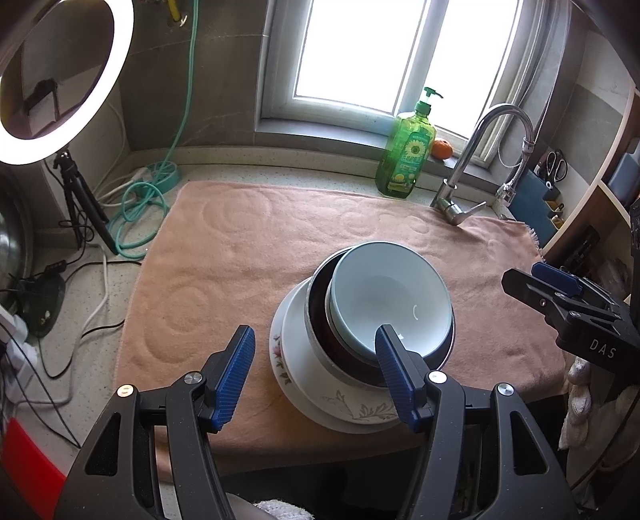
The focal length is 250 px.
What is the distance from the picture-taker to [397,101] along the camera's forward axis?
0.554 m

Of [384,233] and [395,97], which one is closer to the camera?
[384,233]

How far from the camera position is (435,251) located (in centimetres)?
41.1

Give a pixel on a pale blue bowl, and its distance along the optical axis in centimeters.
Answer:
(390, 298), 21.1 centimeters

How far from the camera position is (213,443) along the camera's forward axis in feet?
0.612

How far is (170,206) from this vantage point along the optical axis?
421 millimetres

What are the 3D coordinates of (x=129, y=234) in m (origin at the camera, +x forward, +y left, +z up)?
(0.362, 0.348, 0.059)

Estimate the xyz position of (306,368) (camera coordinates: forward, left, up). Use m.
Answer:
(0.215, 0.009, -0.096)

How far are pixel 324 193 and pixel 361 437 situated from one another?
0.408m

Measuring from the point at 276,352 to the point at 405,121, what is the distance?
482 millimetres

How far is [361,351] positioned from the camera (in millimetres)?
159

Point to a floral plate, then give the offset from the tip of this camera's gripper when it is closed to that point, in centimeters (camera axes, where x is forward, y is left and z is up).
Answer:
(356, 410), offset (7.2, -3.9, -10.3)

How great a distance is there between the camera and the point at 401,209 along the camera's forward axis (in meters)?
0.477

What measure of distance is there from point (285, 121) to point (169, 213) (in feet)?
1.304

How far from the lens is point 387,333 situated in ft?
0.347

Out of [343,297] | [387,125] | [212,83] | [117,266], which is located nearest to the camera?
[343,297]

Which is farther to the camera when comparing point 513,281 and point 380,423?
point 380,423

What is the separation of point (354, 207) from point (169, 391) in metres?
0.428

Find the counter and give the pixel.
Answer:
[80,320]

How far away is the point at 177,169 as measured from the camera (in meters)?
0.459
